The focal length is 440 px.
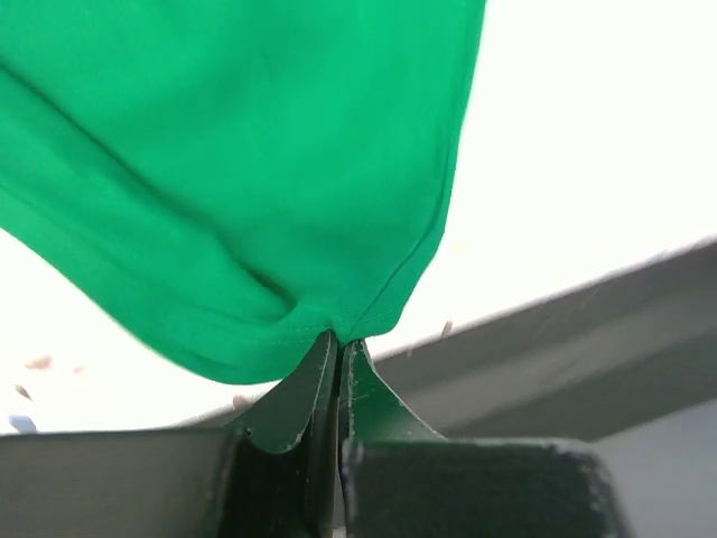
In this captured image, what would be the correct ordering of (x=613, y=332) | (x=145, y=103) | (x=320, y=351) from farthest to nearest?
(x=613, y=332), (x=145, y=103), (x=320, y=351)

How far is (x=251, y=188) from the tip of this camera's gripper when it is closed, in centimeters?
12.9

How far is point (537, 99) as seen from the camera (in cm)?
25.2

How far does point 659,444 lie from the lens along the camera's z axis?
1.007ft

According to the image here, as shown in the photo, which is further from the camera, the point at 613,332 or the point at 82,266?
the point at 613,332

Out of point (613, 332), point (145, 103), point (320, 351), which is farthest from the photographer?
point (613, 332)

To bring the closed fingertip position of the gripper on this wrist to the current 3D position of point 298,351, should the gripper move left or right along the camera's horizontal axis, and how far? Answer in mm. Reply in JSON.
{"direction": "left", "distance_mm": 31}

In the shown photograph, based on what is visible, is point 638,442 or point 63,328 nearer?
point 63,328

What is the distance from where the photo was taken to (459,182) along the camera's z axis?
0.259 meters

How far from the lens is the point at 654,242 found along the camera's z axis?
0.278 m

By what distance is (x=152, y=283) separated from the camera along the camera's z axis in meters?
0.246

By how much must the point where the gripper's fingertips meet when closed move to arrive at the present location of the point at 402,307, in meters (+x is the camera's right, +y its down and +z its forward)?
(0.031, -0.003, 0.122)

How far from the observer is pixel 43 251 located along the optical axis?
0.795ft

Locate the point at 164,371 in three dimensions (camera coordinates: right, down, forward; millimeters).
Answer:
(-124, 61, 266)

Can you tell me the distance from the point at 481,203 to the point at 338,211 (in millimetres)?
86

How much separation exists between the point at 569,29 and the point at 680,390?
24.8 centimetres

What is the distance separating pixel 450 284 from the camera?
0.891 feet

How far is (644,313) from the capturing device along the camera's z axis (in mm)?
284

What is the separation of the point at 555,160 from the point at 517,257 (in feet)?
0.203

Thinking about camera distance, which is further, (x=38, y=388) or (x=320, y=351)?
(x=38, y=388)

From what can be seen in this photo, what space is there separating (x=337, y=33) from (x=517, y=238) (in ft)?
0.509

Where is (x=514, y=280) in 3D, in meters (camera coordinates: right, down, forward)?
(0.094, 0.005, 0.275)

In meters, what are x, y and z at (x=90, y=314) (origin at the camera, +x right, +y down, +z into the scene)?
(-0.162, 0.025, 0.255)

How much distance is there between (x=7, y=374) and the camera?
25.8 cm

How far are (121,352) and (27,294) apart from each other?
0.061 meters

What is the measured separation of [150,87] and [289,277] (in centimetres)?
12.1

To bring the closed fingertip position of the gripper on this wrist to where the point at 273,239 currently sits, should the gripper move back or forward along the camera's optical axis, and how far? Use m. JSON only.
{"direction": "forward", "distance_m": 0.099}
